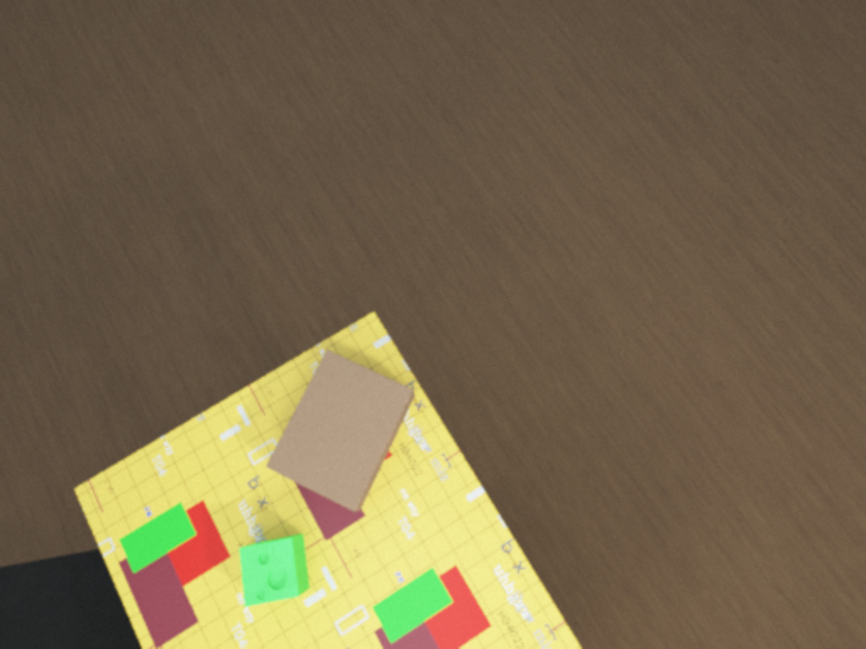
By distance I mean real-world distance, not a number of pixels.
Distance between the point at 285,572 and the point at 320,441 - 7.1 inches
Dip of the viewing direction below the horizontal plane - 75°
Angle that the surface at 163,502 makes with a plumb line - 90°
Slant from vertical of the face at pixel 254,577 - 90°
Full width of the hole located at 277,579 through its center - 1.1 inches
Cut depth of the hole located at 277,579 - 0.3 inches
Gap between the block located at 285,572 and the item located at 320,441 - 2.6 inches
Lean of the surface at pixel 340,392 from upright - 90°
